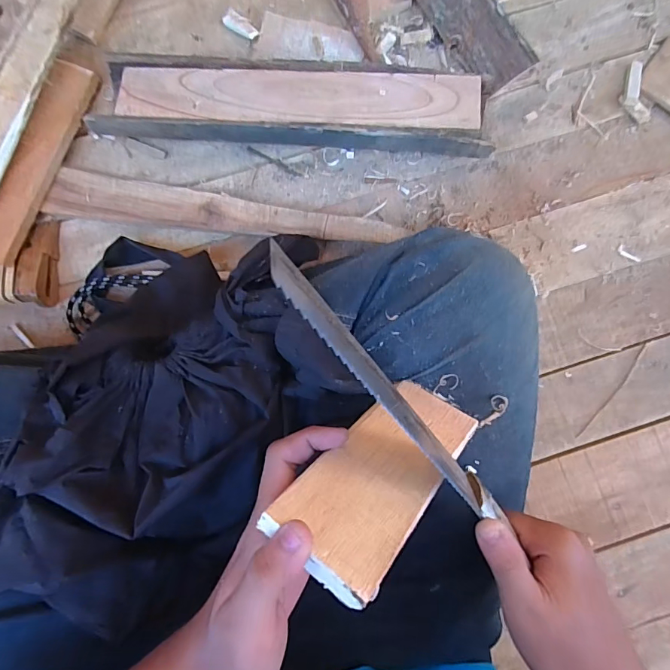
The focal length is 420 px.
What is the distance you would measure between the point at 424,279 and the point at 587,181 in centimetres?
35.2

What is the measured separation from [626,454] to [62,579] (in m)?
0.55

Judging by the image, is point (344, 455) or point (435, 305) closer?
point (344, 455)

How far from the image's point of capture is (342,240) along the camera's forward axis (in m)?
0.48

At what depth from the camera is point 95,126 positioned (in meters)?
0.45

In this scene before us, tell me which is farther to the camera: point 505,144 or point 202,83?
point 505,144

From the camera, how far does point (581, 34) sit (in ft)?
1.75

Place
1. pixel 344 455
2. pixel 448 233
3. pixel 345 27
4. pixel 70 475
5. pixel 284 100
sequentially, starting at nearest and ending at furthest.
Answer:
pixel 344 455 < pixel 70 475 < pixel 448 233 < pixel 284 100 < pixel 345 27

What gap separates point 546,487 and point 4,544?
1.649 ft

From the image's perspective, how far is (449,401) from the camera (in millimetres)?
296

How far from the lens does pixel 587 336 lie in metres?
0.50

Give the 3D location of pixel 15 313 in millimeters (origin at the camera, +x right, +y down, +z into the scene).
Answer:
(-362, -24, 480)

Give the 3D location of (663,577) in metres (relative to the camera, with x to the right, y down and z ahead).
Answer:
(0.369, 0.272, 0.477)

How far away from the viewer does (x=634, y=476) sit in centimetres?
48.9

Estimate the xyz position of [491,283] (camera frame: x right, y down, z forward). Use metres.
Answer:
(0.109, -0.036, 0.296)

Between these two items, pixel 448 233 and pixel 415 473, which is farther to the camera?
pixel 448 233

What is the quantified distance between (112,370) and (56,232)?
295mm

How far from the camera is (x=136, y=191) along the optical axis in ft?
1.58

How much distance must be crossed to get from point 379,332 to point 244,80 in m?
0.34

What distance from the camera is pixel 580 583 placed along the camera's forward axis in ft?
0.81

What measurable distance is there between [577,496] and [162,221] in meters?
0.57

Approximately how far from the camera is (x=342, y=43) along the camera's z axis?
510 mm

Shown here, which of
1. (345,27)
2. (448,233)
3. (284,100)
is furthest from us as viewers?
(345,27)
